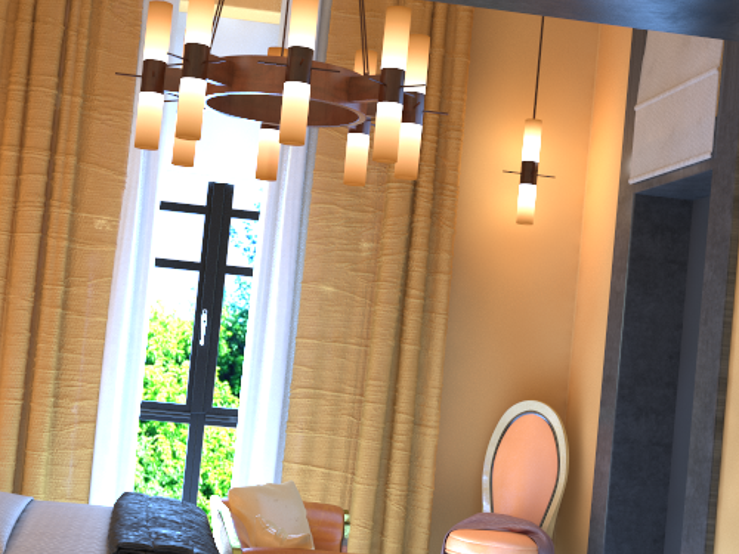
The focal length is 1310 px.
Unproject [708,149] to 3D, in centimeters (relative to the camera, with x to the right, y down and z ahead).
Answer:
(136, -51, 534)

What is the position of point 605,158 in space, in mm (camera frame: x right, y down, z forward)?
(1196, -600, 6723)

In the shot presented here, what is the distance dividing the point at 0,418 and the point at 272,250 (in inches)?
61.6

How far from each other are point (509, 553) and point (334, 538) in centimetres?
86

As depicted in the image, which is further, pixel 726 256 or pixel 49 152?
pixel 49 152

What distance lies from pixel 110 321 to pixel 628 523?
2646 millimetres

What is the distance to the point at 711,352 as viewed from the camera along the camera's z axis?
5.13 metres

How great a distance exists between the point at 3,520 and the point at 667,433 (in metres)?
3.11

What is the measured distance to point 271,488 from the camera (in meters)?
5.61

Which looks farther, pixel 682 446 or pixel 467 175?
pixel 467 175

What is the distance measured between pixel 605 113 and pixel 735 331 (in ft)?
6.75

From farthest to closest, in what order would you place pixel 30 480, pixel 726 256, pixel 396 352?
pixel 396 352 → pixel 30 480 → pixel 726 256

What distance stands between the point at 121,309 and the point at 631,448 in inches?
99.2

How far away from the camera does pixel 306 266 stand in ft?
21.5

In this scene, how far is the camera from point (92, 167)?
638 centimetres

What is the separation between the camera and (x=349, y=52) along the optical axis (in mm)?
6641

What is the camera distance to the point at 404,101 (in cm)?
486

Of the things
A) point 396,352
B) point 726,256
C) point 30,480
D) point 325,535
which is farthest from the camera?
point 396,352

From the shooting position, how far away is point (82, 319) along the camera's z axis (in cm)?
635

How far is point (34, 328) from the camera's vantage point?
6.32 meters

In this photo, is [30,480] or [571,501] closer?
[30,480]

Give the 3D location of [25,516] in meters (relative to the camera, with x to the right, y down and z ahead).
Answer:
(-1.31, 0.91, 4.94)

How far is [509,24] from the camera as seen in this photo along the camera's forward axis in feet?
22.8
